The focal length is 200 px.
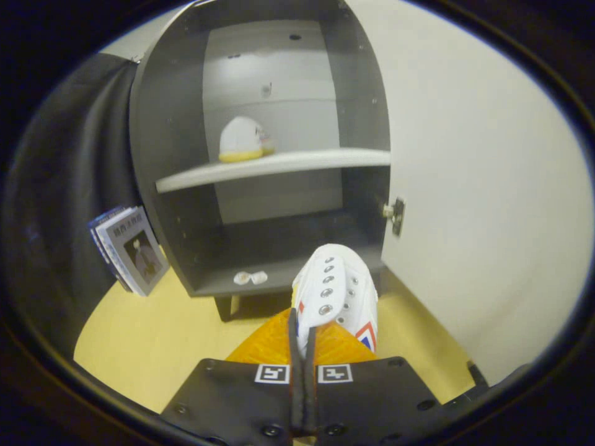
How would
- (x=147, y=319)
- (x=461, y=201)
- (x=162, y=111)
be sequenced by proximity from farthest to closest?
(x=147, y=319) > (x=162, y=111) > (x=461, y=201)

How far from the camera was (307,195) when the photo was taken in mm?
560

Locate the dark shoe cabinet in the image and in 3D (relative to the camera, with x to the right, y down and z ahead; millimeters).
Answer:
(168,155), at (-202, -123, 254)

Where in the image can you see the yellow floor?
[149,341]

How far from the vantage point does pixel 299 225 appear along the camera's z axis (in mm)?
510

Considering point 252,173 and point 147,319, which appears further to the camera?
point 147,319

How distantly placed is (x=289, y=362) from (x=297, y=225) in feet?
1.455

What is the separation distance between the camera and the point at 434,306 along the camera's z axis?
198mm

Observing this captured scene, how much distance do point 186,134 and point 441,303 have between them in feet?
1.731

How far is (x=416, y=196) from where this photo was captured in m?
0.224

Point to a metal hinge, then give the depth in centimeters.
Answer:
(396, 215), 27.4 centimeters

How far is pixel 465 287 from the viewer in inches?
5.91

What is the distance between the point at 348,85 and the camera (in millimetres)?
343

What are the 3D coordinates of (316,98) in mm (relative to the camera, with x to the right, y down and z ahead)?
(46, -379, 442)

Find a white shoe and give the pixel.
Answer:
(336, 290)

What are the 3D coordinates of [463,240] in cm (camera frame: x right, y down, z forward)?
(16.9, 1.8, 15.6)

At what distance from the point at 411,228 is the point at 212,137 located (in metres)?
0.501

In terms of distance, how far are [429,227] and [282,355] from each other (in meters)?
0.222

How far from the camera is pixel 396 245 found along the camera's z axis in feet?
0.924

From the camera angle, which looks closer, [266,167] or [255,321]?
[266,167]

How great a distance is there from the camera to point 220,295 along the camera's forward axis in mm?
293
